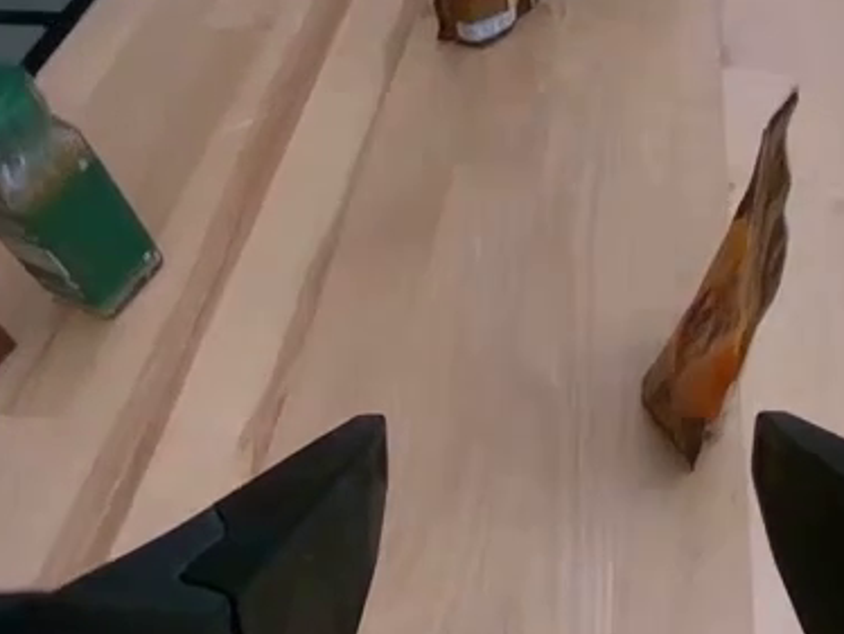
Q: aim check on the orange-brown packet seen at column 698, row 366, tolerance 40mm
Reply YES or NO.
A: NO
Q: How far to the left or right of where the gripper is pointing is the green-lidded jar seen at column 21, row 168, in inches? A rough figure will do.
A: left 8in
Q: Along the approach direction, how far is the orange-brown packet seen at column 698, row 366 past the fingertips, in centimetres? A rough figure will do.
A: 12cm
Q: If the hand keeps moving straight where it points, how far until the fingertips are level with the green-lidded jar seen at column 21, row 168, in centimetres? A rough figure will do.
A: 18cm
